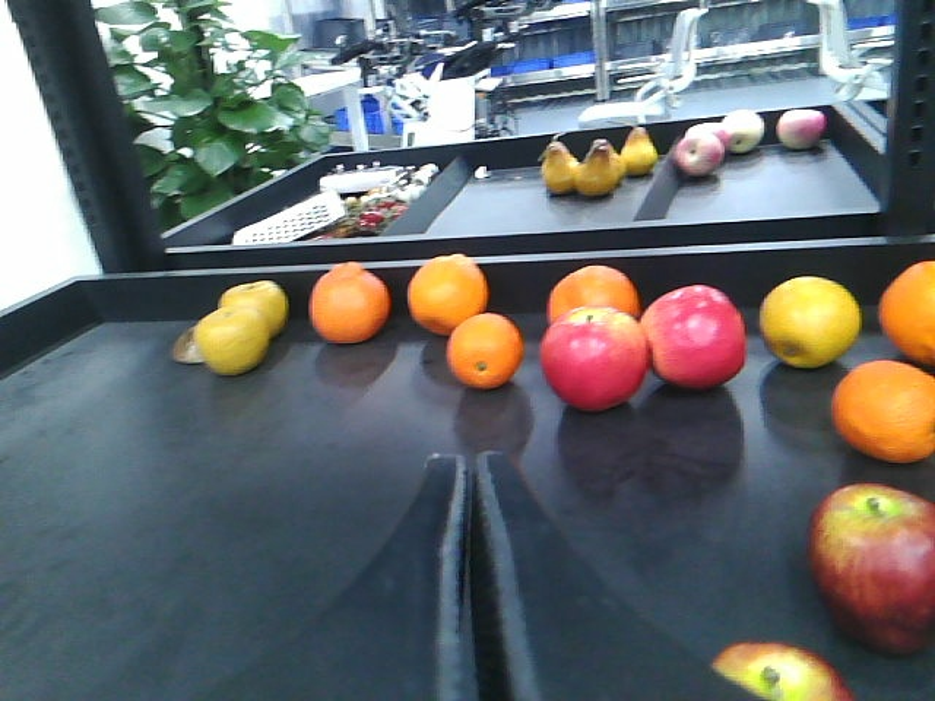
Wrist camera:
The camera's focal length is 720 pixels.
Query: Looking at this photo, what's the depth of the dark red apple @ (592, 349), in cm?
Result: About 62.0 cm.
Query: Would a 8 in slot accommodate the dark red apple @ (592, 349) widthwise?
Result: yes
